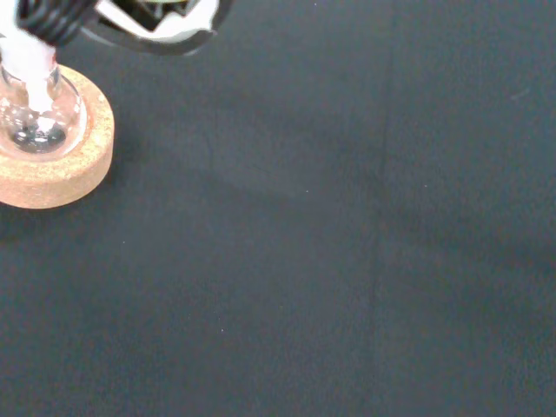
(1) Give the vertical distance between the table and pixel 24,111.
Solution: 5.6 cm
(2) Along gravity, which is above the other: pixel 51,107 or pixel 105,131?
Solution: pixel 51,107
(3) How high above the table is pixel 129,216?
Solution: 0.0 cm
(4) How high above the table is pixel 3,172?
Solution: 3.6 cm
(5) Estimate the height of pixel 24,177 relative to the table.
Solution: 3.4 cm
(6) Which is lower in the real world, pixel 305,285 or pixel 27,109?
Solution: pixel 305,285
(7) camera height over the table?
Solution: 29.1 cm
